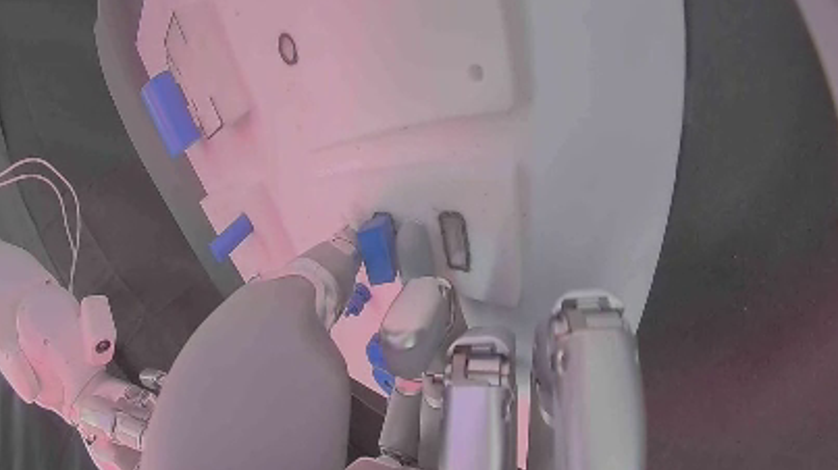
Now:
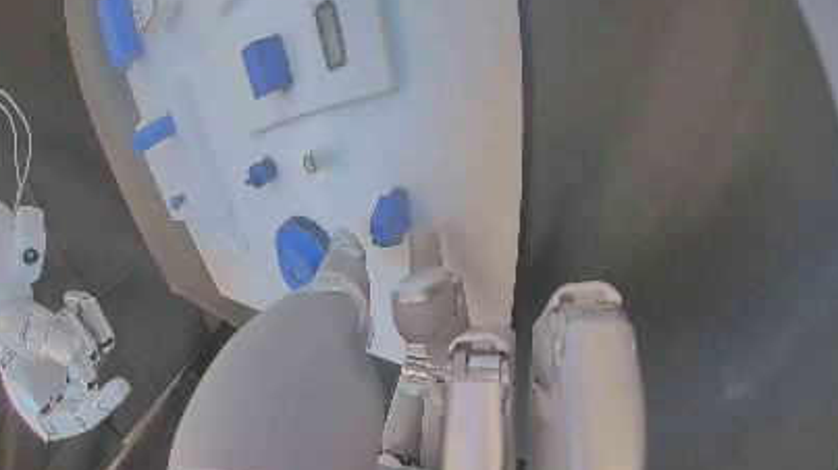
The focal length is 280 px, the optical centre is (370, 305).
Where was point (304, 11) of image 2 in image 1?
[424, 203]
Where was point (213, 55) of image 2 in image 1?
[295, 178]
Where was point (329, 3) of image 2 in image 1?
[458, 212]
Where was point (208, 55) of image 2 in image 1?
[289, 175]
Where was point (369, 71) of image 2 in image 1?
[494, 286]
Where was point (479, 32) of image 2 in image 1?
[609, 282]
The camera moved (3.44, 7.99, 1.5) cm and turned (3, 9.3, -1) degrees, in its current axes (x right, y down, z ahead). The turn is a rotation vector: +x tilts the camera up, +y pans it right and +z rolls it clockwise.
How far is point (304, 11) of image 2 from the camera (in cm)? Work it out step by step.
Same point in image 1: (424, 203)
Lens distortion: too large to triangulate
Depth ≈ 9.9 cm
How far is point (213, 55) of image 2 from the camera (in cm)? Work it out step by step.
Same point in image 1: (295, 178)
Lens distortion: too large to triangulate
Depth ≈ 14.4 cm
